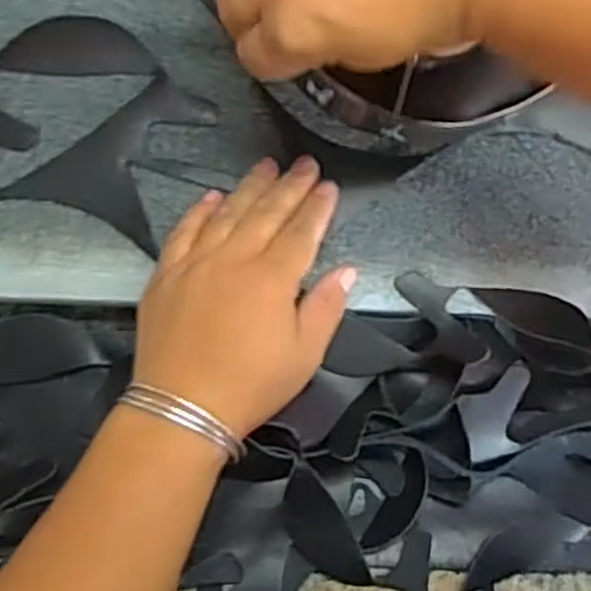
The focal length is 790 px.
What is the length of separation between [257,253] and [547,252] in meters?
0.17

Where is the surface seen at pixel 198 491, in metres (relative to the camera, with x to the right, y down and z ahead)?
(-0.044, 0.090, 0.371)

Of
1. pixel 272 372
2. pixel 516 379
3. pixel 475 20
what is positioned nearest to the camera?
pixel 475 20

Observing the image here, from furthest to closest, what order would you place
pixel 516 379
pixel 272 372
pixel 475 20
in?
pixel 516 379 > pixel 272 372 > pixel 475 20

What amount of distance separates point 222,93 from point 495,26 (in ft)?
0.65

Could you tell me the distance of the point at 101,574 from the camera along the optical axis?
343 millimetres

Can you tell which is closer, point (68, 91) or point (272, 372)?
point (272, 372)

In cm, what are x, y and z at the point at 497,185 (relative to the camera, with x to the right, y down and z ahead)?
(11.6, -6.3, 44.4)

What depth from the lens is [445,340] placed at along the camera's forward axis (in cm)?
42.7

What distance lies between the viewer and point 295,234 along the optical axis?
410 mm

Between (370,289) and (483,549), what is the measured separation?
159 mm

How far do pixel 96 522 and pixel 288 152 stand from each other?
21.8 centimetres

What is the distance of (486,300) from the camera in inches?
17.18

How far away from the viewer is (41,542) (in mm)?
355

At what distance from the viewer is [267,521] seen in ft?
1.46

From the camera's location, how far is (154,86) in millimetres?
453

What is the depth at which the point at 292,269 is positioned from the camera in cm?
40.1

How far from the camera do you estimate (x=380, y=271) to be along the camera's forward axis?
0.44 meters

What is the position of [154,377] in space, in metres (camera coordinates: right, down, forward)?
(-0.066, 0.039, 0.387)

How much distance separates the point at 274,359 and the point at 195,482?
0.07m
